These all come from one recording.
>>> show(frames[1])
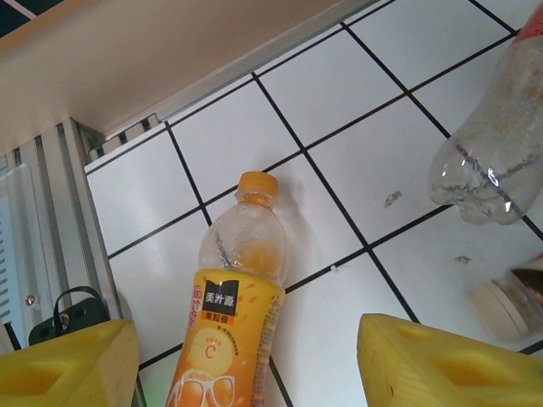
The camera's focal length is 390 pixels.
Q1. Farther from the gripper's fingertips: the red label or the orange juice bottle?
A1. The red label.

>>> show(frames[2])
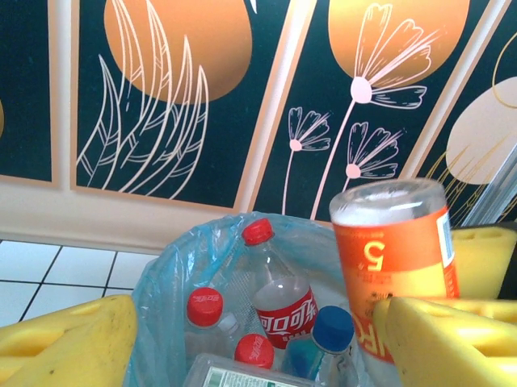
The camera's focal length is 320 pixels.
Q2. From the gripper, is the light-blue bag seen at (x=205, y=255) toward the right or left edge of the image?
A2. Left.

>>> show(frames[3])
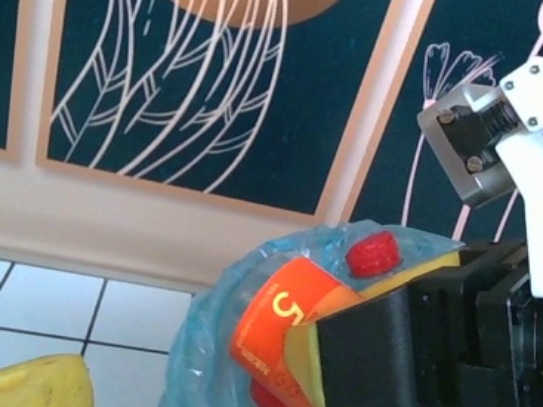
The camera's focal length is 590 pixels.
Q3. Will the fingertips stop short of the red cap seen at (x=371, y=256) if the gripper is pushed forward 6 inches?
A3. Yes.

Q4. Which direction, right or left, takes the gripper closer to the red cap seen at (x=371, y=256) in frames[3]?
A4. Right.

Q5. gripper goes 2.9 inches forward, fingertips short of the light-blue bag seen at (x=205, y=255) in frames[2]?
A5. Yes.

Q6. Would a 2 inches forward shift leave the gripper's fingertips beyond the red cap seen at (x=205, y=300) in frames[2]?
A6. No.

